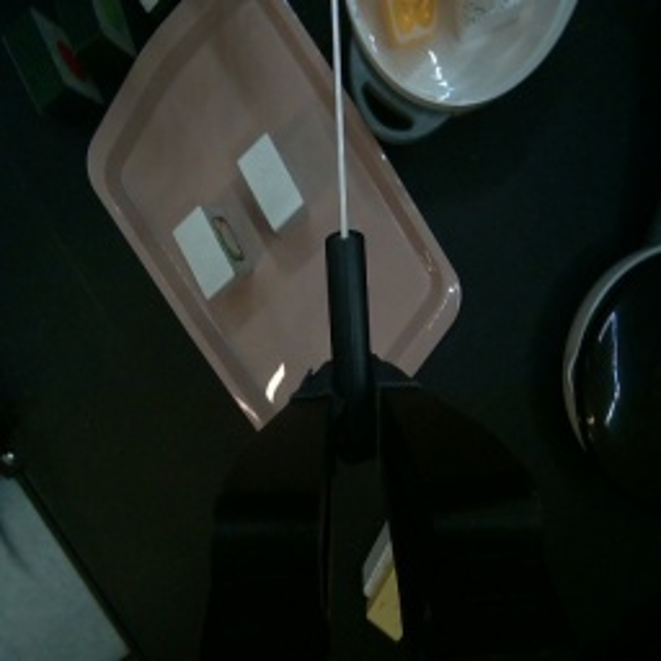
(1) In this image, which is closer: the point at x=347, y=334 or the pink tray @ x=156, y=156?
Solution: The point at x=347, y=334
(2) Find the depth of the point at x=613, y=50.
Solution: Approx. 23.7 centimetres
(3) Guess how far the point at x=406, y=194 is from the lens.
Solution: Approx. 24.3 centimetres
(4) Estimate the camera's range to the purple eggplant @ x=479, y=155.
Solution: I can't find the purple eggplant in this picture.
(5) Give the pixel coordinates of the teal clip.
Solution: I'd need a view that shows the teal clip, and this one doesn't.
